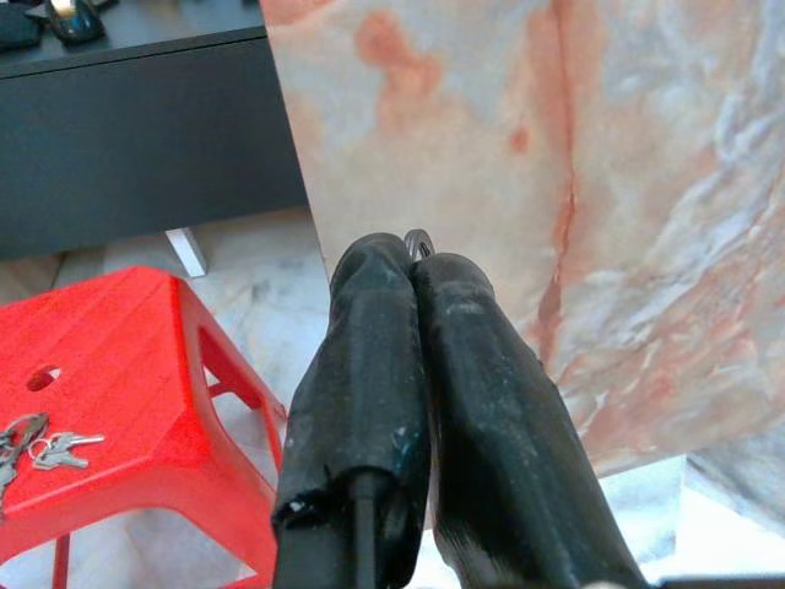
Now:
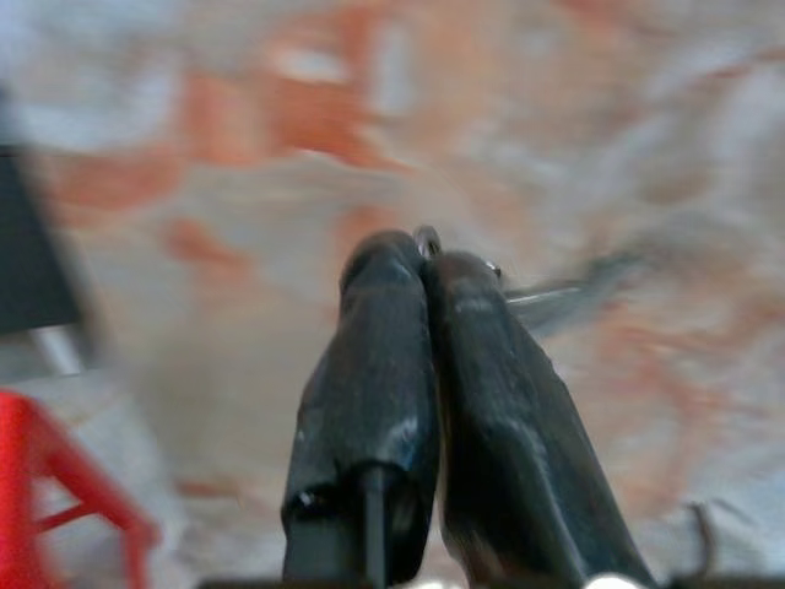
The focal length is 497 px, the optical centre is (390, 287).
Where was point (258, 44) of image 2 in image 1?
out of view
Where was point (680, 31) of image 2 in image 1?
out of view
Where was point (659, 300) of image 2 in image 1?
out of view
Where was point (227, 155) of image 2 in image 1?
out of view
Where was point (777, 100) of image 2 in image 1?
out of view
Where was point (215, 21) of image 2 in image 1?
out of view
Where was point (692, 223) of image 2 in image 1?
out of view
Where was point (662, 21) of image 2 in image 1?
out of view
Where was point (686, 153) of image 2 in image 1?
out of view
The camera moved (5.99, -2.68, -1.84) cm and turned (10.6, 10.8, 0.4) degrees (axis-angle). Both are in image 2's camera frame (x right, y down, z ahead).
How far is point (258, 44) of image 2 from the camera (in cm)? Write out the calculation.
Same point in image 1: out of view, so can't triangulate
Estimated depth ~ 19.4 cm
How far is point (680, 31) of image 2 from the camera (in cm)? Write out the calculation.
Same point in image 1: out of view, so can't triangulate
Estimated depth ~ 26.3 cm
